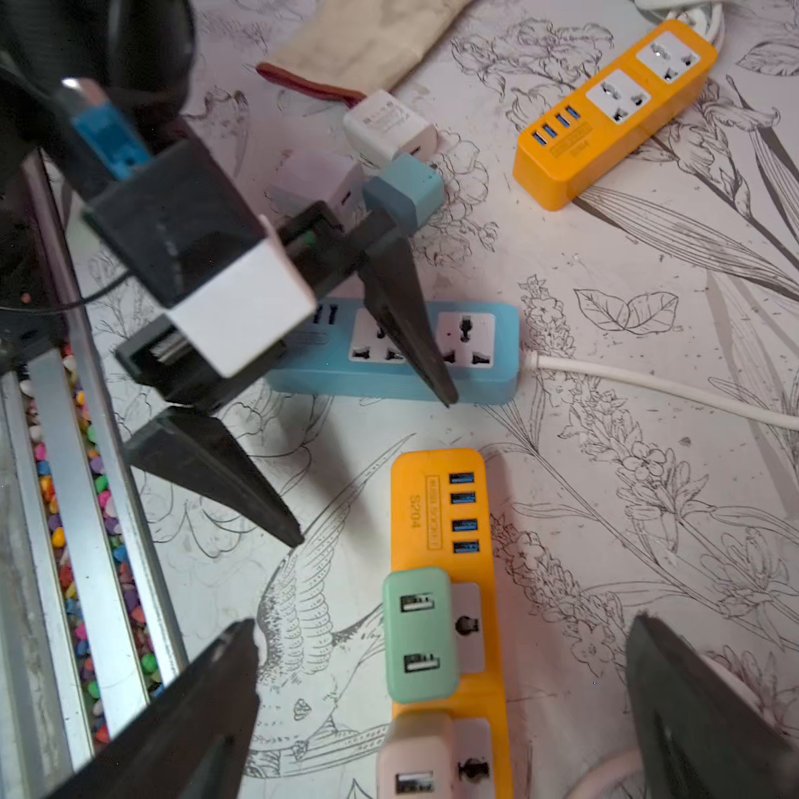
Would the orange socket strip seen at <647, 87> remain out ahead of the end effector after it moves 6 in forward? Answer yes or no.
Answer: Yes.
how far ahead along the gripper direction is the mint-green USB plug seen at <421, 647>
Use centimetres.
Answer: 4.3
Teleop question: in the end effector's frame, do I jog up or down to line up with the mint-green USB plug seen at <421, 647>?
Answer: down
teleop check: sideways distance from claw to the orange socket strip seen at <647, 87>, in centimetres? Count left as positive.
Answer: -14.2
